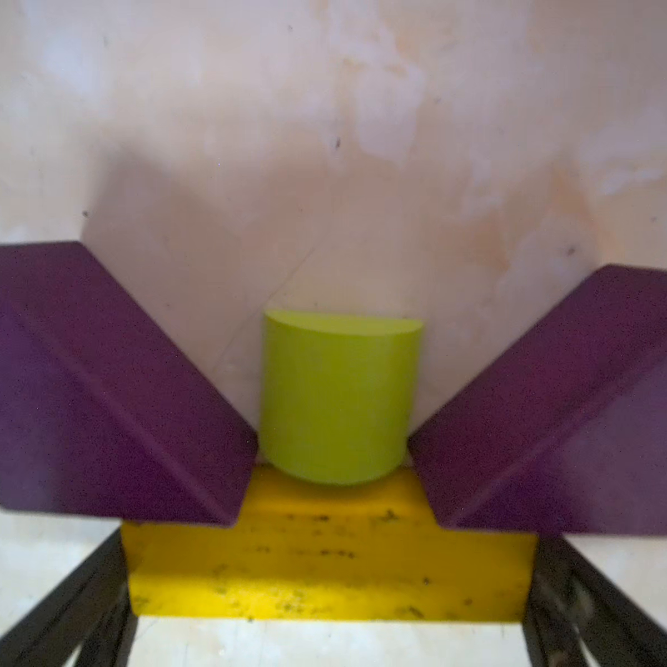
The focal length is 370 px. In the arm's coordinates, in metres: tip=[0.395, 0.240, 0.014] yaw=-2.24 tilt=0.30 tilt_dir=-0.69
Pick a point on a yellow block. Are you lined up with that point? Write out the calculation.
Yellow block: pixel (322, 552)
Going straight down, the gripper lands at: (315, 543)
Error right in the picture ≈ 0.002 m
Error up in the picture ≈ 0.010 m (measured parallel to the ground, though from here the point appears below the landing spot)
Picture right, in the arm's axes = (cos(yaw), sin(yaw)) = (cos(-2.24), sin(-2.24)) = (-0.620, -0.784)
Picture up, in the arm's axes = (-sin(yaw), cos(yaw)) = (0.784, -0.620)
Move = error right × picture right + error up × picture up = 0.002 × (-0.620, -0.784) + 0.010 × (0.784, -0.620) = (0.007, -0.008) m
New position = tip + move = (0.395, 0.240) + (0.007, -0.008) = (0.402, 0.232) m
Distance to move = √(0.007² + (-0.008)²) = 0.011 m
Lined up (within 0.02 m)? 0.011 < 0.02, so yes
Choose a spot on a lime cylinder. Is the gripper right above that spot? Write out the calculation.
Lime cylinder: pixel (337, 432)
Going straight down, the gripper lands at: (315, 543)
Error right in the picture ≈ 0.004 m
Error up in the picture ≈ 0.035 m
Picture right, in the arm's axes = (cos(yaw), sin(yaw)) = (cos(-2.24), sin(-2.24)) = (-0.620, -0.784)
Picture up, in the arm's axes = (-sin(yaw), cos(yaw)) = (0.784, -0.620)
Move = error right × picture right + error up × picture up = 0.004 × (-0.620, -0.784) + 0.035 × (0.784, -0.620) = (0.025, -0.025) m
New position = tip + move = (0.395, 0.240) + (0.025, -0.025) = (0.420, 0.215) m
Distance to move = √(0.025² + (-0.025)²) = 0.035 m
Lined up (within 0.02 m)? 0.035 ≥ 0.02, so no
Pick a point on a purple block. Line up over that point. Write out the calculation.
Purple block: pixel (563, 446)
Going straight down, the gripper lands at: (315, 543)
Error right in the picture ≈ 0.041 m
Error up in the picture ≈ 0.039 m
Picture right, in the arm's axes = (cos(yaw), sin(yaw)) = (cos(-2.24), sin(-2.24)) = (-0.620, -0.784)
Picture up, in the arm's axes = (-sin(yaw), cos(yaw)) = (0.784, -0.620)
Move = error right × picture right + error up × picture up = 0.041 × (-0.620, -0.784) + 0.039 × (0.784, -0.620) = (0.005, -0.056) m
New position = tip + move = (0.395, 0.240) + (0.005, -0.056) = (0.400, 0.184) m
Distance to move = √(0.005² + (-0.056)²) = 0.056 m
Lined up to begin with (within 0.02 m)? 0.056 ≥ 0.02, so no
